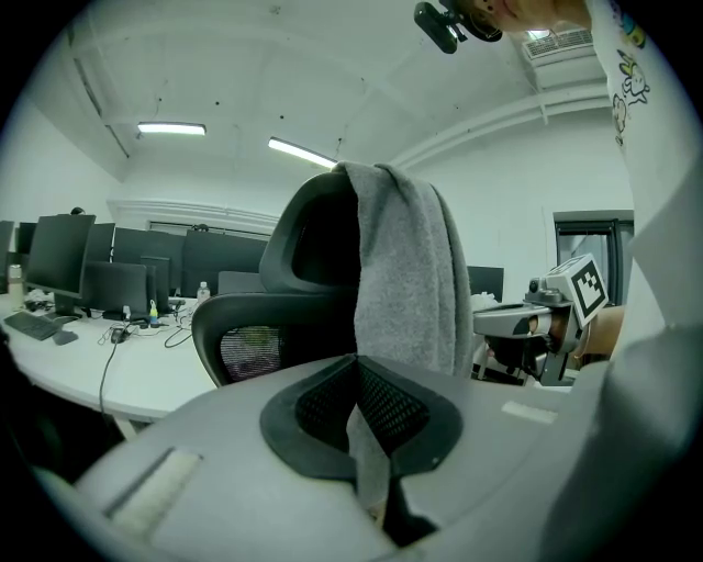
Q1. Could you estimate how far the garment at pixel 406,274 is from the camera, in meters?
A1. 0.144 metres.

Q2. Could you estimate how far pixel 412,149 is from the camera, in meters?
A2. 1.837 metres.

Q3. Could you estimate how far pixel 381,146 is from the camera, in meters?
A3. 2.370 metres.

